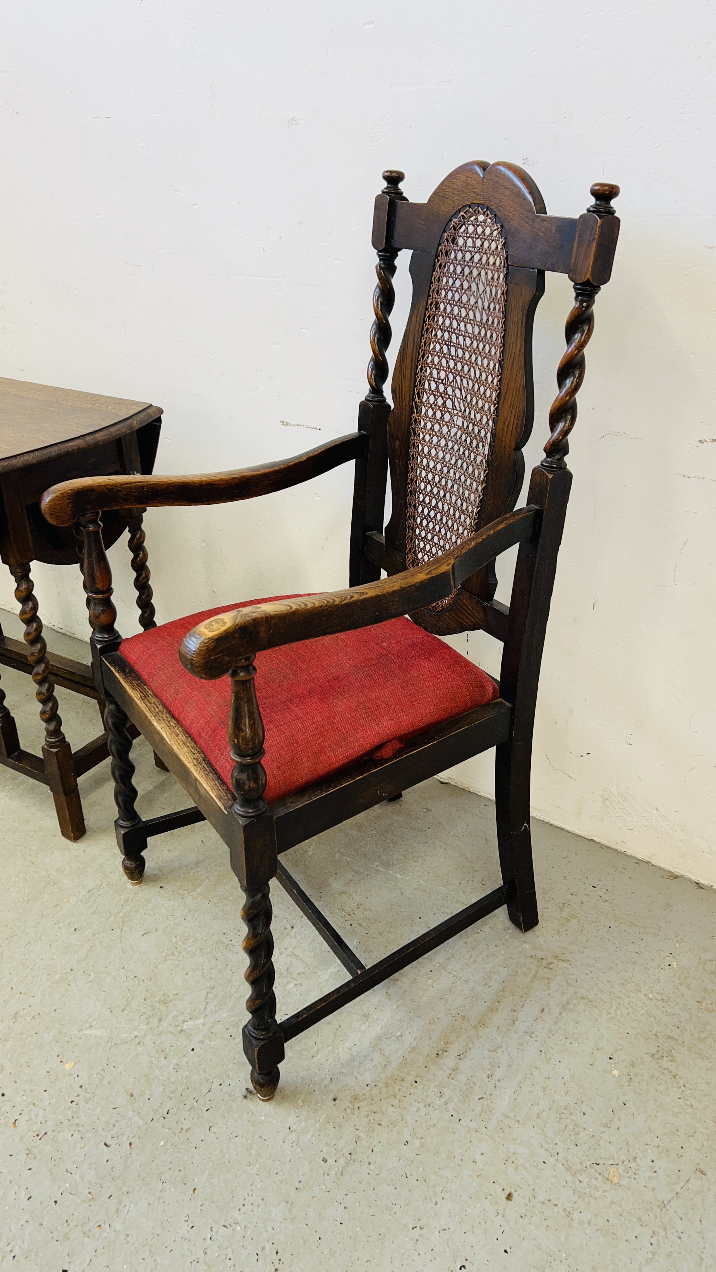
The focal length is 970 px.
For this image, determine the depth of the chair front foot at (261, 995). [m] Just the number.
1.21
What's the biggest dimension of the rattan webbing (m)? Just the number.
0.54
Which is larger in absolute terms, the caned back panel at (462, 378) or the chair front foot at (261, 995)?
caned back panel
